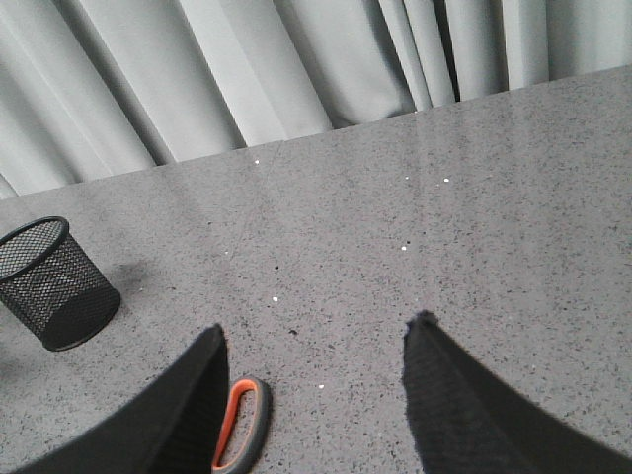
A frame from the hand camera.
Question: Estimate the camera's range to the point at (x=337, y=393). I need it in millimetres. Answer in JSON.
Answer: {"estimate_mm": 326}

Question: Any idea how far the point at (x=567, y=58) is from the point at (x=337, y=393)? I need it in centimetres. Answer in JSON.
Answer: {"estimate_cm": 51.3}

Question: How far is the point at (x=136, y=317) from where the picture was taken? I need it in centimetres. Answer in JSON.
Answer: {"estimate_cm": 46.2}

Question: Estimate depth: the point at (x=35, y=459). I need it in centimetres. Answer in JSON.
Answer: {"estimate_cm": 36.3}

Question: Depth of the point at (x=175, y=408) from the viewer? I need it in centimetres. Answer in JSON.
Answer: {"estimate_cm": 7.7}

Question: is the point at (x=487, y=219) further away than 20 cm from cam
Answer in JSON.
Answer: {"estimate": true}

